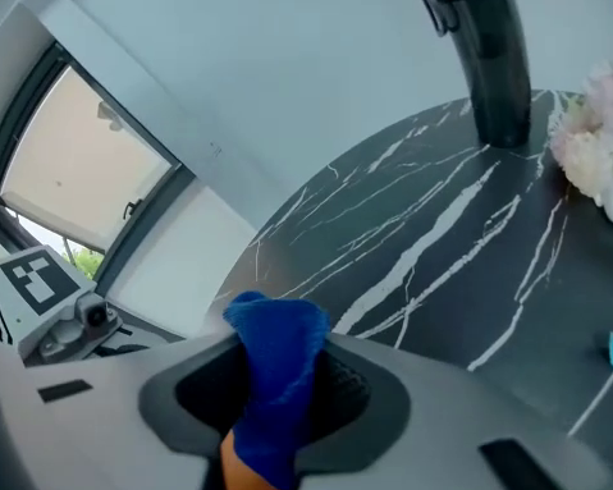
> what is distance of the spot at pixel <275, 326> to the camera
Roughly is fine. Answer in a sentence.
The camera depth at the spot at pixel <275, 326> is 82 mm.
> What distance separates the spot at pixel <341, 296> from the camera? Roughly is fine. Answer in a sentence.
The estimated depth of the spot at pixel <341, 296> from the camera is 183 mm.
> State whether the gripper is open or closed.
Closed on a blue cloth
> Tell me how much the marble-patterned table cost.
Can't tell from the photo
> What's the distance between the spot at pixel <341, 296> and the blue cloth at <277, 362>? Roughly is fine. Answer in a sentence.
Measured point to point, the spot at pixel <341, 296> and the blue cloth at <277, 362> are 115 mm apart.
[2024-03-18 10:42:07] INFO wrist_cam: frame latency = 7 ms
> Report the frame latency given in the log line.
7 ms
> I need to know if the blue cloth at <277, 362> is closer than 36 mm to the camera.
no
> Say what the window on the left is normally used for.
It is normally used to let daylight and fresh air into the room.
